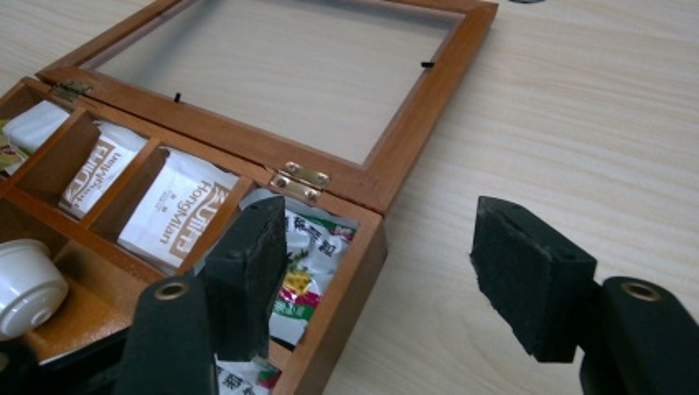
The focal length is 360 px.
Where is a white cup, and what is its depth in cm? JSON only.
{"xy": [27, 288], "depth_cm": 18.0}
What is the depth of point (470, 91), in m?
0.24
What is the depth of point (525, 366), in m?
0.16
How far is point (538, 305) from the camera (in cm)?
7.0
